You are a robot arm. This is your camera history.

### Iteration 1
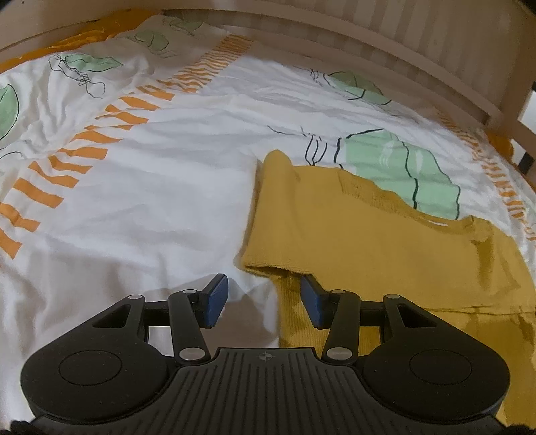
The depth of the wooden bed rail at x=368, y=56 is 0.819 meters.
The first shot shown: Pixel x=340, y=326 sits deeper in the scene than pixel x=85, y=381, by 0.033 meters.

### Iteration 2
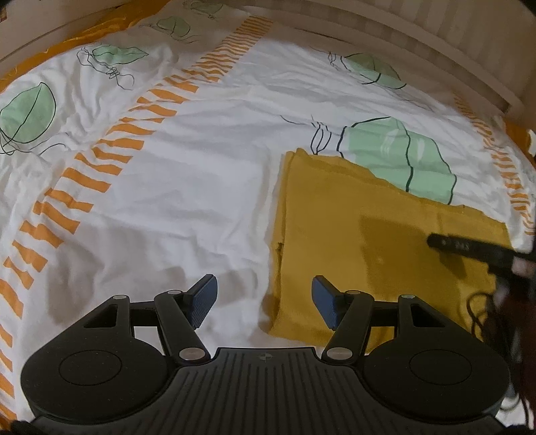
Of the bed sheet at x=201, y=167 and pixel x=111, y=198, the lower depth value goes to pixel x=111, y=198.
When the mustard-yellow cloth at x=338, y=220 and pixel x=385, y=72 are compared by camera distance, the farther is pixel x=385, y=72.
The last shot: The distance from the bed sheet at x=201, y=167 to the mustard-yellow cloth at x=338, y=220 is 0.168 meters.

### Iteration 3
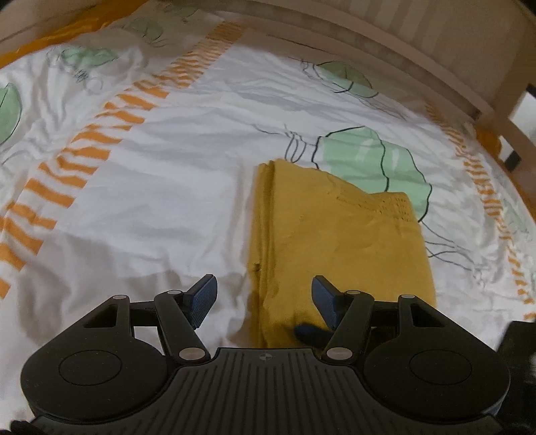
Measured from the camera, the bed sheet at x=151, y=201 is 0.231 meters away.
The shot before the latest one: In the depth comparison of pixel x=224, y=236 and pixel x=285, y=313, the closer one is pixel x=285, y=313.
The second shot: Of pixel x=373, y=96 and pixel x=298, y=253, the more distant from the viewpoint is pixel x=373, y=96.
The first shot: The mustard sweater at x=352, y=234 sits 0.207 meters from the camera.
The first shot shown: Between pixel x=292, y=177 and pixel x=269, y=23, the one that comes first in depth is pixel x=292, y=177.
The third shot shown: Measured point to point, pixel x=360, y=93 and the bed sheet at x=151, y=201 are 0.657 meters apart.
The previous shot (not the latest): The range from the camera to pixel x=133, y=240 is 0.212 meters.
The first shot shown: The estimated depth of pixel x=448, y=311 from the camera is 0.166 meters.
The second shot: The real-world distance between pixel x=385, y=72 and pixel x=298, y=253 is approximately 0.760 meters.
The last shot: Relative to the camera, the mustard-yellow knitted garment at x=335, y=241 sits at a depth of 0.237 meters.
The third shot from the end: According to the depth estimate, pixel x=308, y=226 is 0.200 meters from the camera.
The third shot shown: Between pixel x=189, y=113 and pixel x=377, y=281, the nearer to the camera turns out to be pixel x=377, y=281.
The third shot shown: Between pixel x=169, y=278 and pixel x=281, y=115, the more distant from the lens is pixel x=281, y=115.
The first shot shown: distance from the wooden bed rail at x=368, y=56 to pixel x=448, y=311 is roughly 1.062 meters
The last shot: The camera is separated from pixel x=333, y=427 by 0.036 meters.
